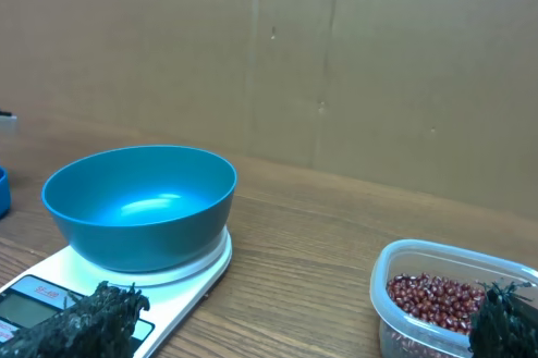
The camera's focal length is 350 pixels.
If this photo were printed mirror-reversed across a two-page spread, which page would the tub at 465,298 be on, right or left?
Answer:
left
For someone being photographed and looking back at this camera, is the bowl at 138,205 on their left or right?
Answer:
right
